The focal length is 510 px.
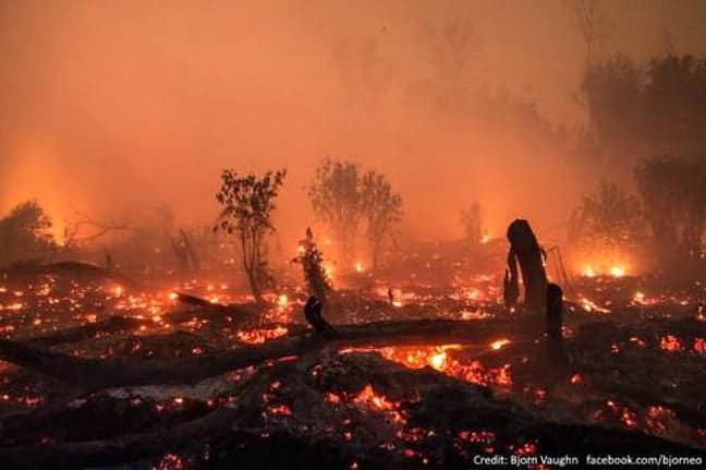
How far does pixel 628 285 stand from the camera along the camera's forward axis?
34.2 metres

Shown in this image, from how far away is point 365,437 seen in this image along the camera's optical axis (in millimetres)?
10477

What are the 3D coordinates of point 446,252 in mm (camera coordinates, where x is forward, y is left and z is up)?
(55969, -10144, -1898)

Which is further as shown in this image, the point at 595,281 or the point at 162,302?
the point at 595,281

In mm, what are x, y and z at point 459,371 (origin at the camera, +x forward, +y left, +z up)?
(14125, -2919, -3743)

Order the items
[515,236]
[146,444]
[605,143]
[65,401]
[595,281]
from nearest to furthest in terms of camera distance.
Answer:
[146,444]
[65,401]
[515,236]
[595,281]
[605,143]

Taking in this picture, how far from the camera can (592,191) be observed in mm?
73562

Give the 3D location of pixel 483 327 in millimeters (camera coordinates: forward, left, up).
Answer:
(14562, -3689, -2624)

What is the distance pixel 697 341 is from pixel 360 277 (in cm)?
2957

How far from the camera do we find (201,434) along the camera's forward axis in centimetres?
1016

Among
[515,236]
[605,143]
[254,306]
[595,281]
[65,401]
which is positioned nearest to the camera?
[65,401]

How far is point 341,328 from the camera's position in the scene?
13.4 metres

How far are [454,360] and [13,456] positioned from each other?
10.6 m

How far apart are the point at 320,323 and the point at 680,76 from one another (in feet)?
186

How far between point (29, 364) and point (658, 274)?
40.4 m

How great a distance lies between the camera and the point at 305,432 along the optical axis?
10742mm

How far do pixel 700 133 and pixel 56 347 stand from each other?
6010cm

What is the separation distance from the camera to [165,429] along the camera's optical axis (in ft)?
33.4

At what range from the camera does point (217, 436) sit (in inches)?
411

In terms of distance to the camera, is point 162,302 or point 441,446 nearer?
point 441,446

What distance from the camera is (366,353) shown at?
1437 cm

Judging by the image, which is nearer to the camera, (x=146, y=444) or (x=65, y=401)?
(x=146, y=444)

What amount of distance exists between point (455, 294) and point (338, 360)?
63.4 feet
